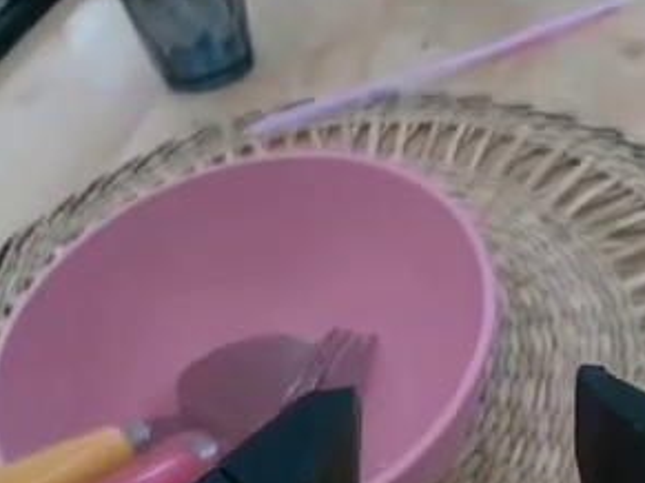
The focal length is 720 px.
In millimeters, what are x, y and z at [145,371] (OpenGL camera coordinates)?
(-62, -46, -259)

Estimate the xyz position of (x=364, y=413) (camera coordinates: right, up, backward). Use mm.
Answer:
(15, -59, -245)

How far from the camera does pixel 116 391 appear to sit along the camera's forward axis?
24.7 cm

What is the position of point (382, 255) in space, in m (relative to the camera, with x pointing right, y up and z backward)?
(0.022, -0.005, -0.252)

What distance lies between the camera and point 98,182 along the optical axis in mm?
410

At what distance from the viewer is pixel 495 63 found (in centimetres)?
42.5

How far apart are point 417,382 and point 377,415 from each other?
0.019 metres

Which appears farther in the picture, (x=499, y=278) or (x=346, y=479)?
(x=499, y=278)

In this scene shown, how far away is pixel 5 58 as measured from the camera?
0.571 meters

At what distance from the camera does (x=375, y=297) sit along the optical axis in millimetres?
260

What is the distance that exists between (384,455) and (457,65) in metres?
0.273

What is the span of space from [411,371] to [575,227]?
114 millimetres

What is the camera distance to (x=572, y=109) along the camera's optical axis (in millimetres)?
374

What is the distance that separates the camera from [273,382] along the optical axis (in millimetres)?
258

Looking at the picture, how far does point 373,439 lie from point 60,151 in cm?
29.9

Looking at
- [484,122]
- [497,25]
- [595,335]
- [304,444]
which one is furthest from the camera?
[497,25]

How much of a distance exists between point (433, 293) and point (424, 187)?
35 mm

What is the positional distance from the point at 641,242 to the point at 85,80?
38.8 cm

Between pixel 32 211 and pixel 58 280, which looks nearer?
pixel 58 280

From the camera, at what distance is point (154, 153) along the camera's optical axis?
41.8 cm

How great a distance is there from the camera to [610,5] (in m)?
0.449

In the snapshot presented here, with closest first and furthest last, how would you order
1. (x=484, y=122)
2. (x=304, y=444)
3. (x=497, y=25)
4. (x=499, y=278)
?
(x=304, y=444) < (x=499, y=278) < (x=484, y=122) < (x=497, y=25)
